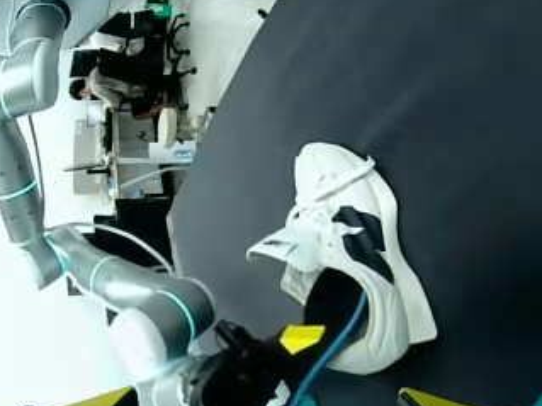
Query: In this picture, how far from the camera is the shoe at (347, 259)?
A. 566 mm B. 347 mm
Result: B. 347 mm
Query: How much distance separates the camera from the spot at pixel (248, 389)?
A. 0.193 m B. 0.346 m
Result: B. 0.346 m
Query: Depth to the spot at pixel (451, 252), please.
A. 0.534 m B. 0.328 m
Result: B. 0.328 m
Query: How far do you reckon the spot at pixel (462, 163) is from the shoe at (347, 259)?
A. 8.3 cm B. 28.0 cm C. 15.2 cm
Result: C. 15.2 cm
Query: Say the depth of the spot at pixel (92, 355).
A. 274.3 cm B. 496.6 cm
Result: A. 274.3 cm
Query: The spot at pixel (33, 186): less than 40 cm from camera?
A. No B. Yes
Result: A. No
